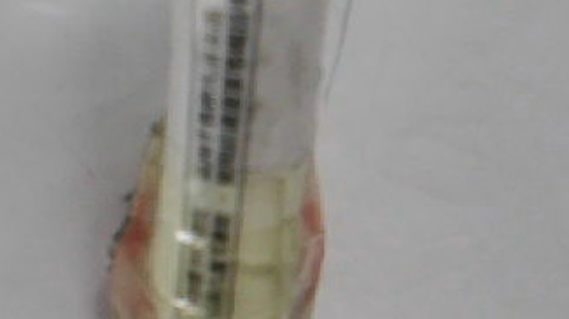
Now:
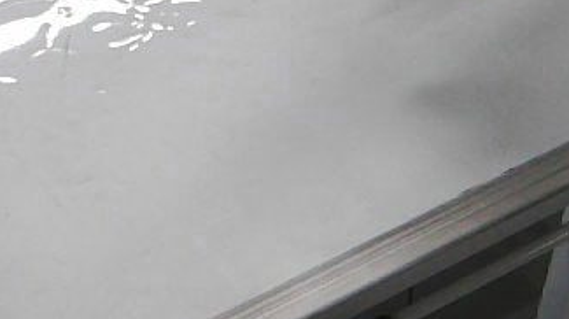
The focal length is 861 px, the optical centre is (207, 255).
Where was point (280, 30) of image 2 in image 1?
out of view
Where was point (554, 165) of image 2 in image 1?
out of view
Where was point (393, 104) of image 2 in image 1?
out of view
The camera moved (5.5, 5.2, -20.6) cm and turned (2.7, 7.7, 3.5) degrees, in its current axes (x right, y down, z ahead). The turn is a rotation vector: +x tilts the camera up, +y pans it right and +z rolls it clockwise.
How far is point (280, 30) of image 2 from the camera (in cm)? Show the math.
Match in image 1: out of view, so can't triangulate
Estimated depth ≈ 35.2 cm
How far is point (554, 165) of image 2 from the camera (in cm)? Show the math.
Match in image 1: out of view, so can't triangulate
Estimated depth ≈ 40.6 cm
